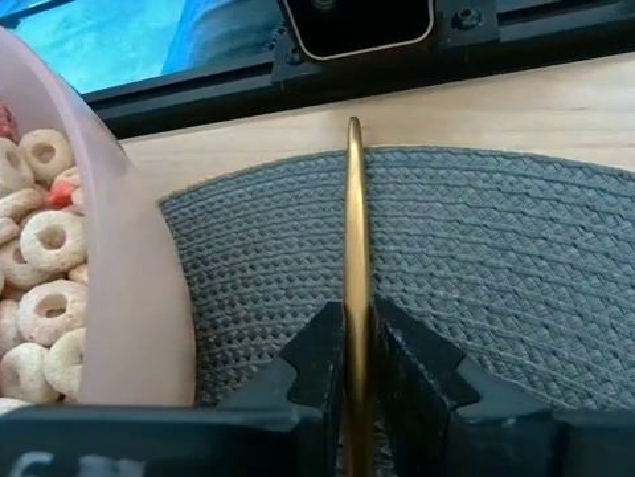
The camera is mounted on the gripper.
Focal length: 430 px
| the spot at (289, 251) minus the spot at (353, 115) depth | -2.5 cm |
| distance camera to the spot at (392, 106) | 15.5 cm |
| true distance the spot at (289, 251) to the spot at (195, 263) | 3.4 cm |
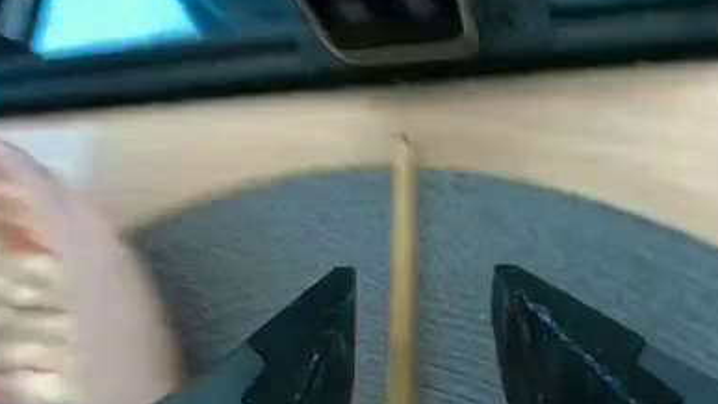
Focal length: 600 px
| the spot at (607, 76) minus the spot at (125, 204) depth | -4.7 cm |
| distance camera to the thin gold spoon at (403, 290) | 16.9 cm |
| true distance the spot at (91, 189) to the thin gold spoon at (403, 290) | 13.2 cm |
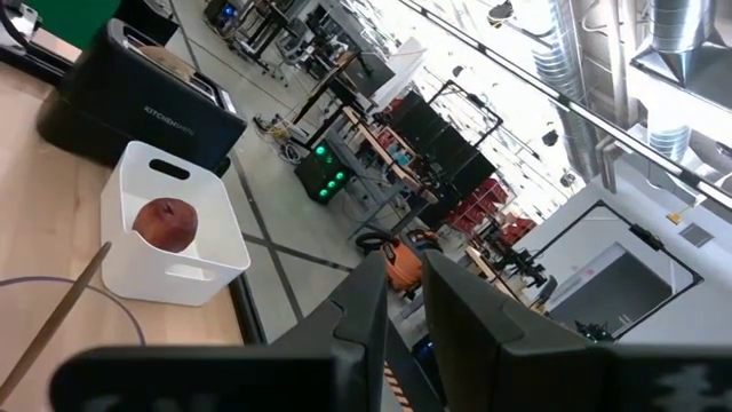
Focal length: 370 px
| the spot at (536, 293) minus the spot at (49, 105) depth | 245.2 cm |
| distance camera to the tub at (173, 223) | 42.7 cm |
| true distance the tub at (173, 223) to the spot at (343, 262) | 248.4 cm |
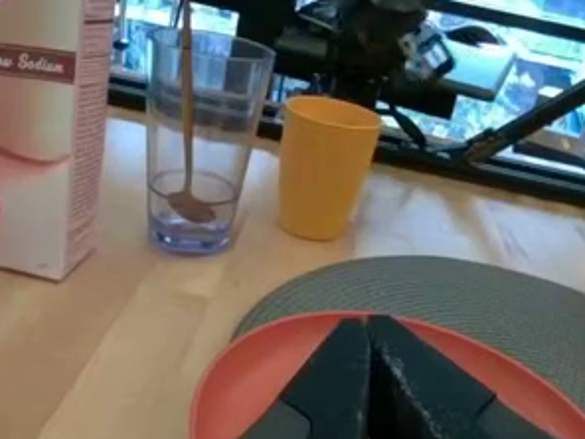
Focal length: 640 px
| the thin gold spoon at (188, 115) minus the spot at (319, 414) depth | 34.6 cm |
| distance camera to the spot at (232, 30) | 109.6 cm |
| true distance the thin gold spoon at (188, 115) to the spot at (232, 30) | 72.7 cm |
